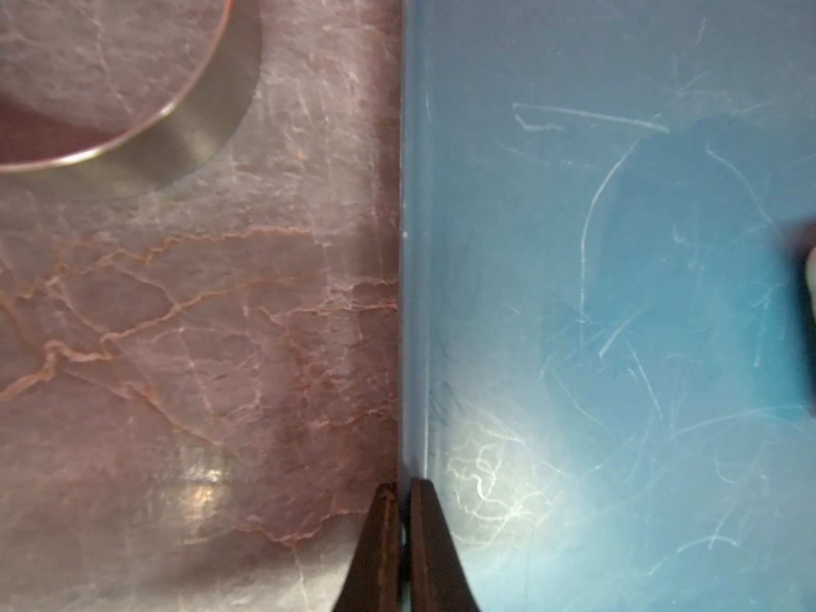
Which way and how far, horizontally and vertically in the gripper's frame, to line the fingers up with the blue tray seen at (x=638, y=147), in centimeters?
right by 6.9 cm, then up by 8.1 cm

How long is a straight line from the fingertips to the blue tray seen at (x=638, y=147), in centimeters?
11.7 cm

